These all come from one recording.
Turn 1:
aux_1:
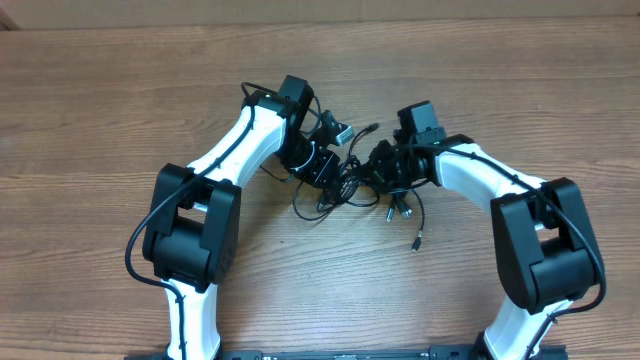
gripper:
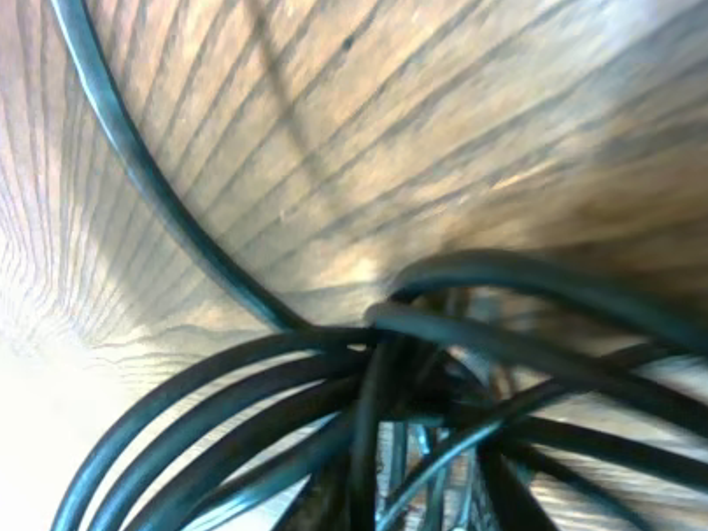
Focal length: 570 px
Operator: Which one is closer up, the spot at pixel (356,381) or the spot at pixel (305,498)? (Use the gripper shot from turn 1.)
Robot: The spot at pixel (305,498)
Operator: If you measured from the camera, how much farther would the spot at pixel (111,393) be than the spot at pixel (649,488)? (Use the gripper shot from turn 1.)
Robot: Around 36.1 centimeters
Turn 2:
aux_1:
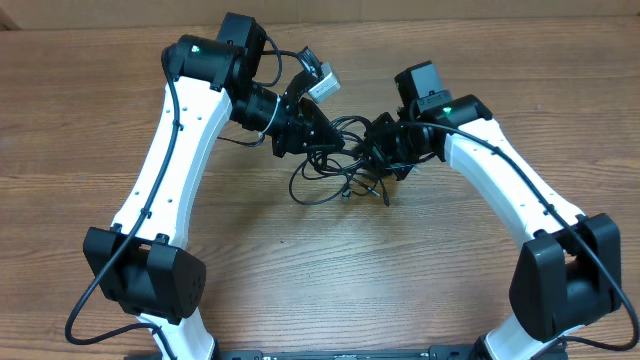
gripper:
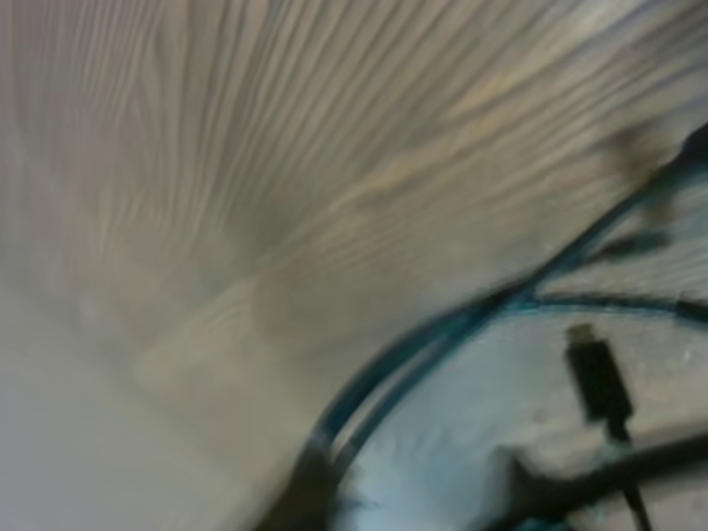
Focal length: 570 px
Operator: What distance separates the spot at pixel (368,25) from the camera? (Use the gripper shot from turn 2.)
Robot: Around 21.0 centimeters
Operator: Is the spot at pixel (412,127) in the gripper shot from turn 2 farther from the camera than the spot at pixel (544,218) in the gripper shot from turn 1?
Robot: Yes
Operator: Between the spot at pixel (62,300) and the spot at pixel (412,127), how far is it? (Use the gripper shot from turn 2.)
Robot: Around 71.1 centimeters
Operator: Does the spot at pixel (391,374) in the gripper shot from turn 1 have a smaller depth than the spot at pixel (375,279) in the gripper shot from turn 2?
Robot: Yes
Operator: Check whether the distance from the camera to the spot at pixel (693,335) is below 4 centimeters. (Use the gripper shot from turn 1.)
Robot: No
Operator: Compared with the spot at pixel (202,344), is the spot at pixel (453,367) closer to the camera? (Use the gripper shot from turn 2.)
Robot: Yes
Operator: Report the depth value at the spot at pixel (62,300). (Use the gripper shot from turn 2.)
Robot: Around 80.3 centimeters
